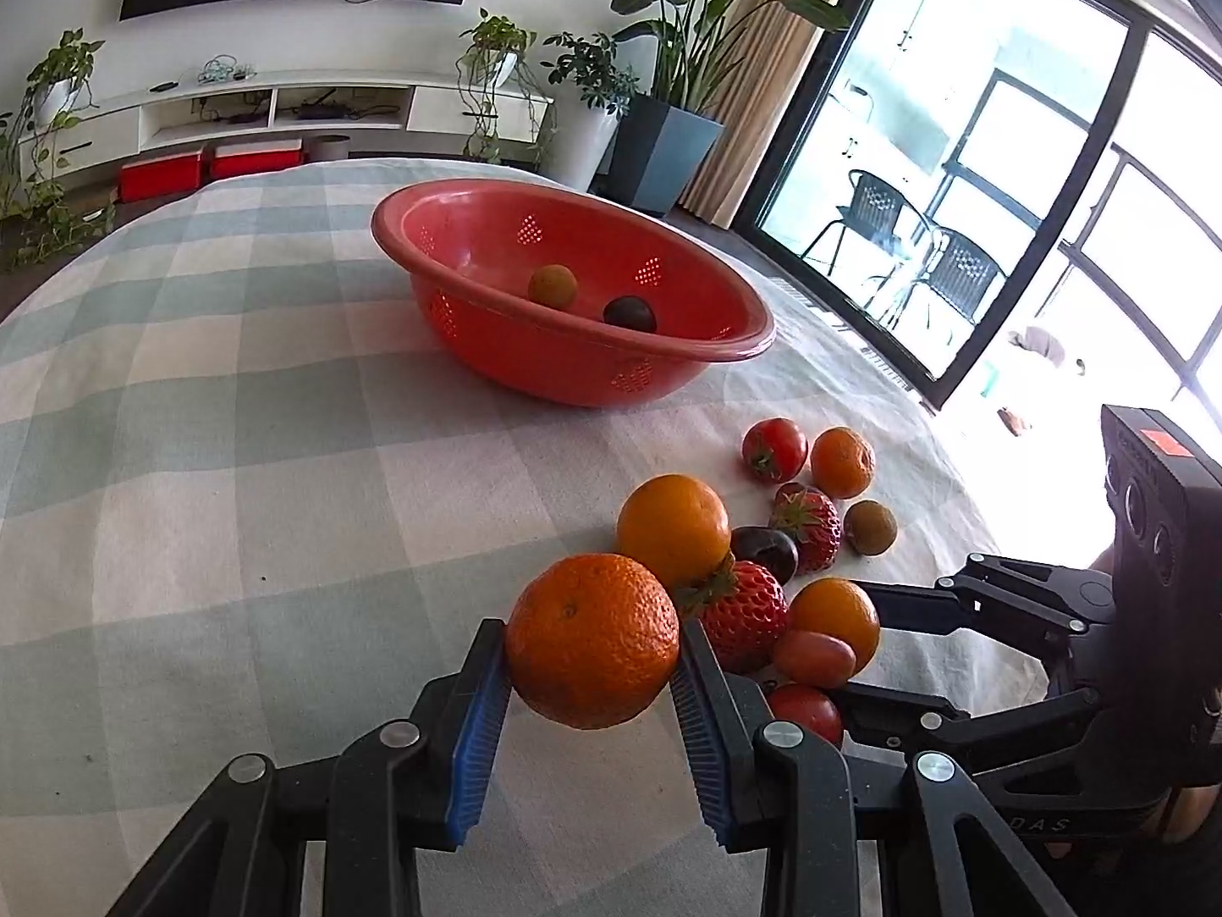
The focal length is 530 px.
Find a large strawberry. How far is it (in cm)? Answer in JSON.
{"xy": [743, 607], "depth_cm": 16.1}
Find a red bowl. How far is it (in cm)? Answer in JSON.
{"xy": [470, 240], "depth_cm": 27.5}
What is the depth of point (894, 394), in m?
0.421
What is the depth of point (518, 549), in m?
0.186
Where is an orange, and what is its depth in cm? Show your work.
Location: (593, 633)
Endpoints: (505, 641), (679, 641)
Size in pixels = 679 - 505 = 174 px
Real size ≈ 3.9 cm
Depth = focal length * real size / size in pixels = 530 * 3.9 / 174 = 11.9 cm
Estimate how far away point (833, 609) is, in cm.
17.0
